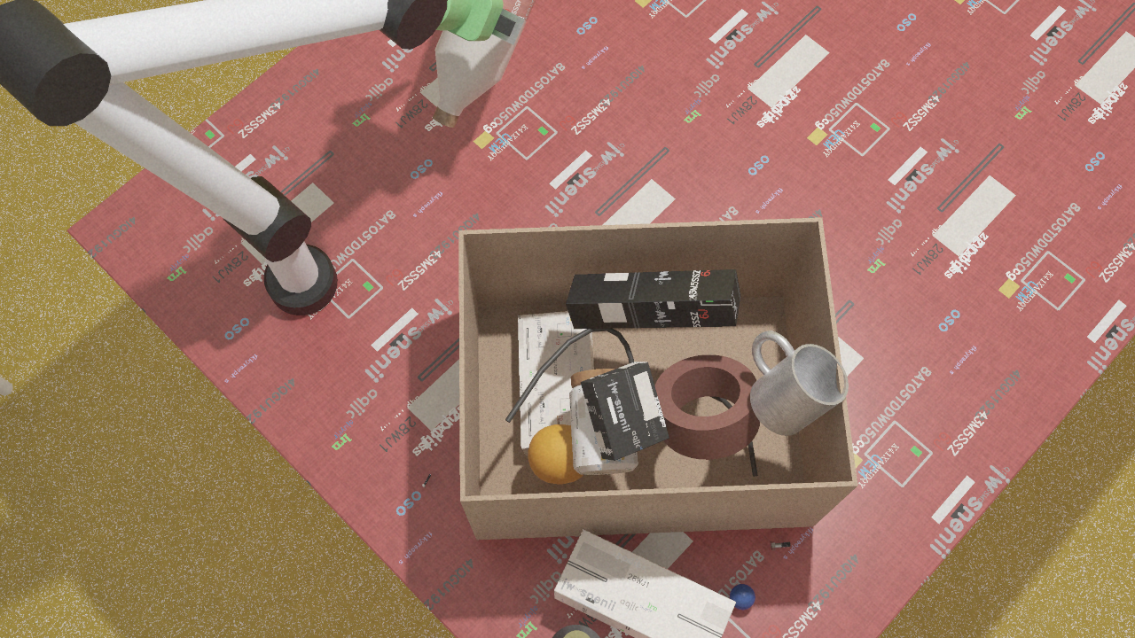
Tell me the distance between the ball at x=742, y=596 and point x=341, y=571.
[A] 1.0 m
[B] 0.6 m
[C] 1.9 m
[A]

what is distance between point x=612, y=575 and the mug at x=785, y=391
[A] 1.0 m
[B] 0.5 m
[C] 0.3 m
[C]

What is the distance between the camera and the ball at x=742, y=596?
[A] 0.6 m
[B] 2.7 m
[C] 0.3 m
[D] 1.3 m
[D]

Tell me how far into the scene the box at x=638, y=594 sits, measured from the camera.
[A] 0.6 m
[B] 1.2 m
[B]

Is the mug at x=785, y=391 nearer than 0.52 m to the camera or not?
[A] Yes
[B] No
[B]

Could you estimate how far point x=784, y=334 is from the camera?
[A] 1.0 m
[B] 1.4 m
[B]

Taking 3 m as the threshold, is point x=755, y=299 beyond it from the camera?
[A] No
[B] Yes
[A]

